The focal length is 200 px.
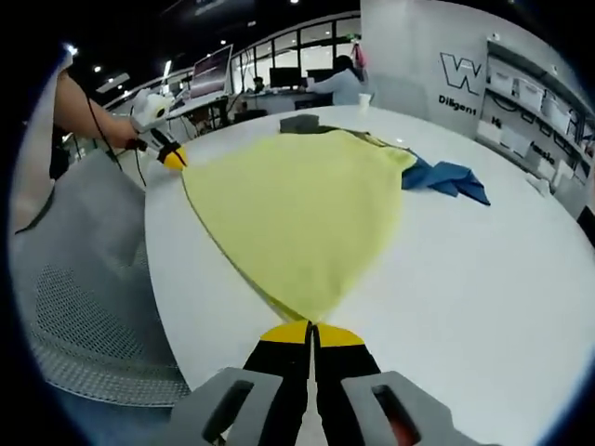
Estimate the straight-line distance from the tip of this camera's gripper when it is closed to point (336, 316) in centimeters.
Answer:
1.2

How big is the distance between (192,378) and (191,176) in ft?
1.098

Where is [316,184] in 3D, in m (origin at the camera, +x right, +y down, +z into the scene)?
(0.012, -0.063, 0.251)

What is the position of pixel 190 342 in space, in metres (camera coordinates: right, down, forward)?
(-0.090, 0.084, 0.114)

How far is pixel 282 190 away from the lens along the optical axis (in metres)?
0.246

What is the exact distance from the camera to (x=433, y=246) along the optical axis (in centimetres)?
17.6

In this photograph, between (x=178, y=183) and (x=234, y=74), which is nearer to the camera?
(x=178, y=183)

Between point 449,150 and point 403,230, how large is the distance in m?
0.456

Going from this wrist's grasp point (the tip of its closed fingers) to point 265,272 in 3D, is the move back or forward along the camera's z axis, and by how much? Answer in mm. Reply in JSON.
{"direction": "forward", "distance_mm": 32}

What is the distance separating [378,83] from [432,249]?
1.250 metres

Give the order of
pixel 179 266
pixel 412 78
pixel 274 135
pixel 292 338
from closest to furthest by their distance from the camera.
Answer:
pixel 292 338 < pixel 179 266 < pixel 274 135 < pixel 412 78

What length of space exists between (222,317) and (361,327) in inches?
4.08

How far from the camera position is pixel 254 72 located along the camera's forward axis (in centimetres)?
431.2

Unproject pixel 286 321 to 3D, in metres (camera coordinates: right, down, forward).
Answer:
(-0.015, 0.065, 0.132)

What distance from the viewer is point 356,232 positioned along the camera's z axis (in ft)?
0.613

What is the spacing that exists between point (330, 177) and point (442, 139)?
0.556 meters

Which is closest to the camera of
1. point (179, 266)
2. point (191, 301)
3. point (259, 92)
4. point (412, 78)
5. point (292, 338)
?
point (292, 338)

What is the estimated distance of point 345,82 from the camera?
5.275ft

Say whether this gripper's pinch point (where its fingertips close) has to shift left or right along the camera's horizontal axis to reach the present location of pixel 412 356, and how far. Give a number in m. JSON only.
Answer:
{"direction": "right", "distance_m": 0.062}

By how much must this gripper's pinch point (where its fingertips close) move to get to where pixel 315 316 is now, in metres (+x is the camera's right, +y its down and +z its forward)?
(-0.006, 0.004, 0.004)

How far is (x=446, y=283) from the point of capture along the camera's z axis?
143 mm

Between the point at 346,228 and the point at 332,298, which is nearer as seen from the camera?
the point at 332,298

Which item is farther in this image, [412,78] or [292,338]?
[412,78]

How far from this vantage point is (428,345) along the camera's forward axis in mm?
107

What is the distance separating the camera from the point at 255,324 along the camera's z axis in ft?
0.423

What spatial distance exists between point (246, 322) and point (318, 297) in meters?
0.057

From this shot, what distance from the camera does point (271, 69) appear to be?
2141 mm
